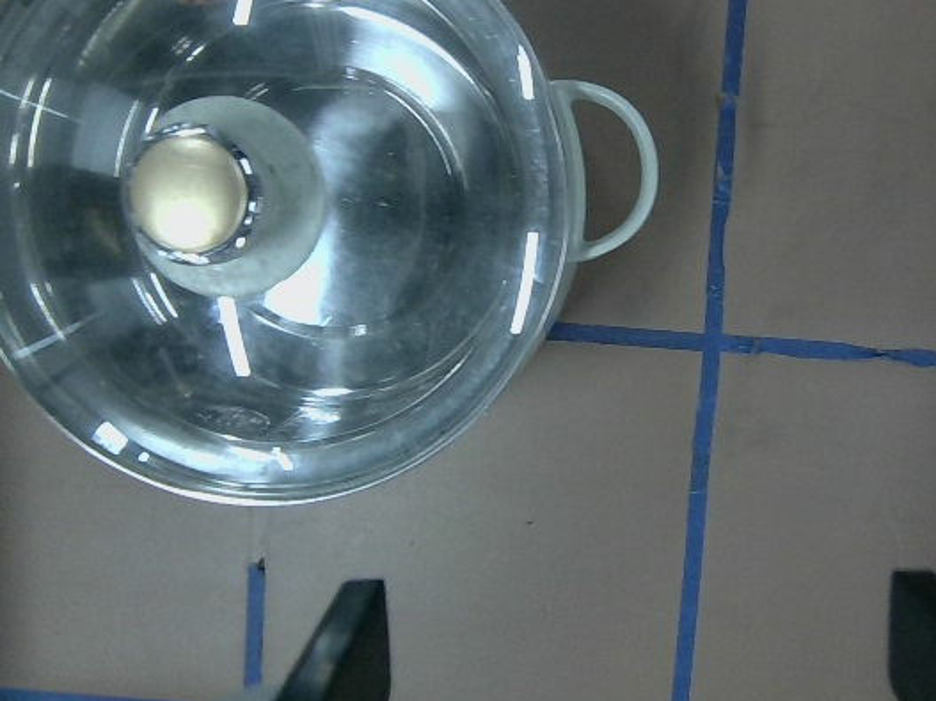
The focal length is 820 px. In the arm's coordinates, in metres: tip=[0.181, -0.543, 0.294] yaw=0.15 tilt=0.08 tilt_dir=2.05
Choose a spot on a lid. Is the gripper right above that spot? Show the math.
Lid: at (286, 213)
Going straight down, the gripper lands at: (610, 391)
Gap right in the image ≈ -0.112 m
Gap up in the image ≈ 0.087 m
Image right, in the arm's axes = (cos(yaw), sin(yaw)) = (cos(0.15), sin(0.15)) = (0.989, 0.149)
Image up, in the arm's axes = (-sin(yaw), cos(yaw)) = (-0.149, 0.989)
Move = gap right × image right + gap up × image up = -0.112 × (0.989, 0.149) + 0.087 × (-0.149, 0.989) = (-0.124, 0.069) m
Target = tip + move = (0.181, -0.543) + (-0.124, 0.069) = (0.057, -0.474) m
Length of the move = √((-0.124)² + 0.069²) = 0.142 m
Lined up (within 0.02 m)? 0.142 ≥ 0.02, so no
